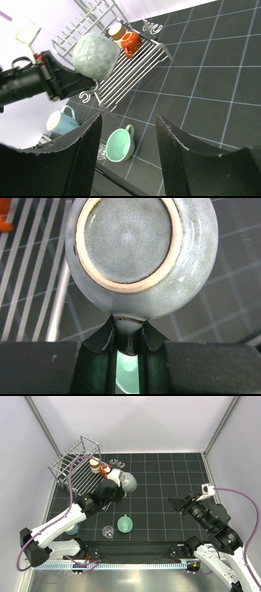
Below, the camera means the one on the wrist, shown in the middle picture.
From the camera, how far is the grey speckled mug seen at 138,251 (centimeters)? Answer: 7.8
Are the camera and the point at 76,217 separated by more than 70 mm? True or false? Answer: True
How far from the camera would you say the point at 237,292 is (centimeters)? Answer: 45.8
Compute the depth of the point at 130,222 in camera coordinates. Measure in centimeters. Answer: 7.6
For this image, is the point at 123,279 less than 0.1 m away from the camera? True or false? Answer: True
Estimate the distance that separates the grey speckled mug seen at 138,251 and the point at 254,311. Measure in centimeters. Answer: 53.4
